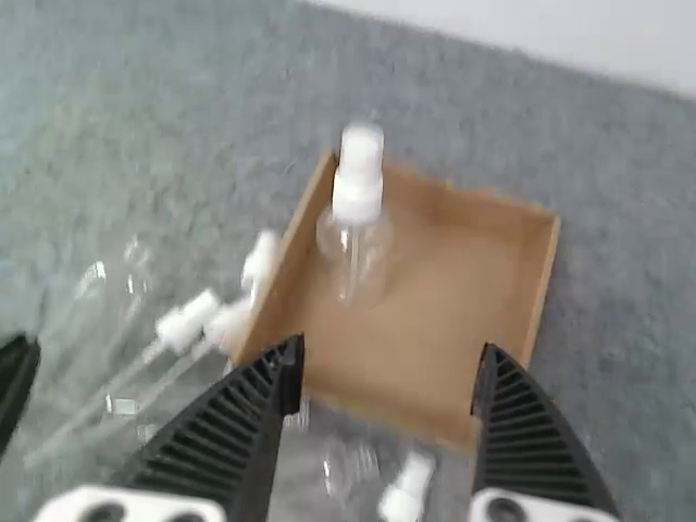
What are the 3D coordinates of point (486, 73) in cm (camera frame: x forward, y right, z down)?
(48.9, 12.8, -18.8)

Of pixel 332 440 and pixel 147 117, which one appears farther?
pixel 147 117

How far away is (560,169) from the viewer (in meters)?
0.441

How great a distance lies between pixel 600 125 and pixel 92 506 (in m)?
0.501

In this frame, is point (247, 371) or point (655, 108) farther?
point (655, 108)

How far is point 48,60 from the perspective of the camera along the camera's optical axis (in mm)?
488

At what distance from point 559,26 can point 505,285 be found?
278 mm

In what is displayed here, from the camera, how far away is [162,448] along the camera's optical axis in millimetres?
88

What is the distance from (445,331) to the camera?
0.374m

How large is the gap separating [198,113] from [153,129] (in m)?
0.043

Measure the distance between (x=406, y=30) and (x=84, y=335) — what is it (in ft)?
1.349

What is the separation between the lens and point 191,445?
90 millimetres

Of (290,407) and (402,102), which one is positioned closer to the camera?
(290,407)

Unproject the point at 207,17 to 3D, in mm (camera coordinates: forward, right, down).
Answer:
(519, -159, -258)

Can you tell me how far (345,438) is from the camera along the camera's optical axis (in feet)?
1.088

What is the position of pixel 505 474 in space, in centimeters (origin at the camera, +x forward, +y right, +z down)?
(8.4, 2.5, 3.6)

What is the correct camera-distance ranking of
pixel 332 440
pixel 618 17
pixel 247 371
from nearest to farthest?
1. pixel 247 371
2. pixel 332 440
3. pixel 618 17

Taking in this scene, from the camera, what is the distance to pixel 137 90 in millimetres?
477

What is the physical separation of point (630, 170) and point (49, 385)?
0.500 meters

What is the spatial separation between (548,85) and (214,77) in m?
0.327

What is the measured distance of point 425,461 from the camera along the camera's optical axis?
1.052 ft

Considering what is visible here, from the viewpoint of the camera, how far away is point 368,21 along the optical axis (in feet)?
1.695

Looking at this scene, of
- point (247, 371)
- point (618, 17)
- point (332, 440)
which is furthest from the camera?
point (618, 17)
